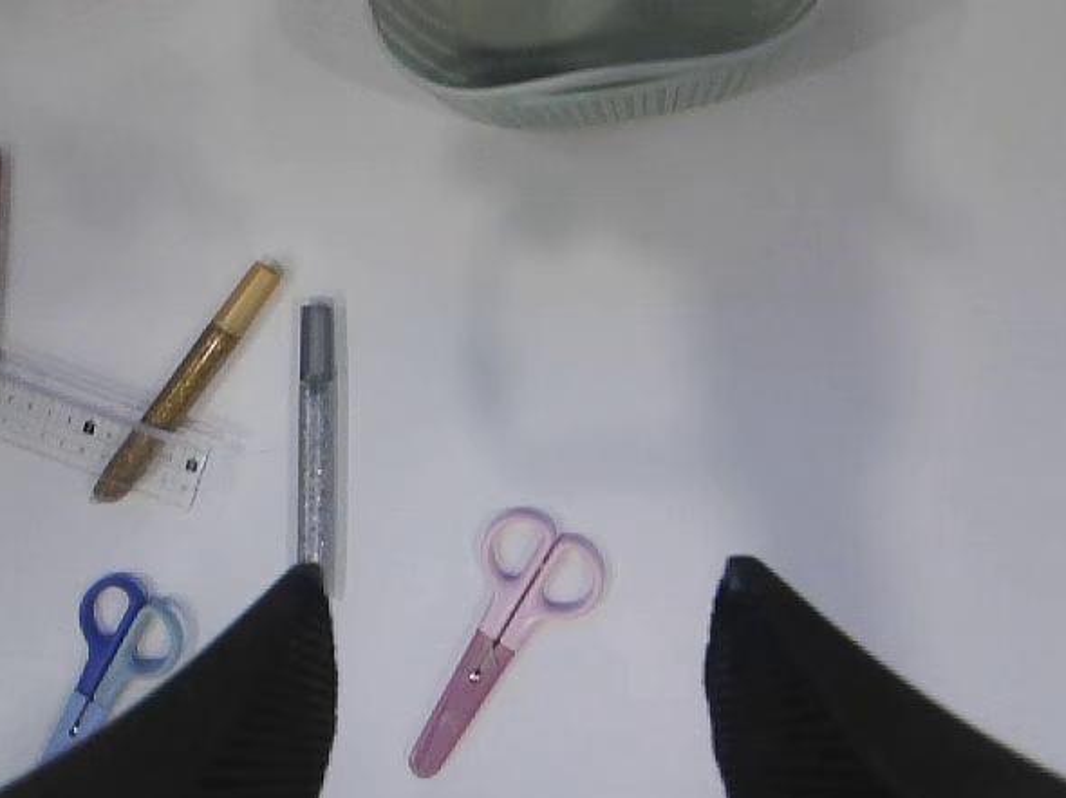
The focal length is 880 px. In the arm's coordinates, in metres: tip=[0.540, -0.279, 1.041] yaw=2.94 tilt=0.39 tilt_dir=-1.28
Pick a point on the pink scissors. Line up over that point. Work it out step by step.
Pink scissors: at (523, 603)
Spot straight below the gripper: (619, 412)
Gap right in the image ≈ -0.039 m
Gap up in the image ≈ -0.079 m
Image right, in the arm's axes = (cos(yaw), sin(yaw)) = (cos(2.94), sin(2.94)) = (-0.980, 0.200)
Image up, in the arm's axes = (-sin(yaw), cos(yaw)) = (-0.200, -0.980)
Move = gap right × image right + gap up × image up = -0.039 × (-0.980, 0.200) + (-0.079) × (-0.200, -0.980) = (0.054, 0.070) m
Target = tip + move = (0.540, -0.279) + (0.054, 0.070) = (0.594, -0.209) m
Distance to move = √(0.054² + 0.070²) = 0.088 m
Lined up already (within 0.02 m)? 0.088 ≥ 0.02, so no
